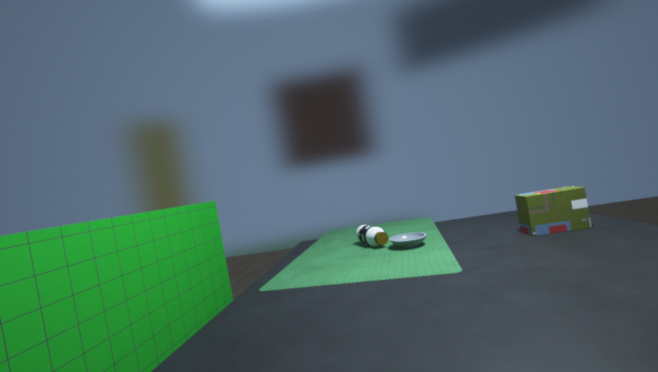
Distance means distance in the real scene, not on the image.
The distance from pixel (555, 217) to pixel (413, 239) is 26.6 centimeters.
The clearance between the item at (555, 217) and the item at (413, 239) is 18.5 centimeters.
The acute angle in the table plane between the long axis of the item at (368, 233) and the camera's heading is 18 deg.
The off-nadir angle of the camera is 89 deg.
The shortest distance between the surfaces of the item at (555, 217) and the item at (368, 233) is 26.8 centimeters.
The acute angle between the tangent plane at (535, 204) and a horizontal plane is 90 deg.
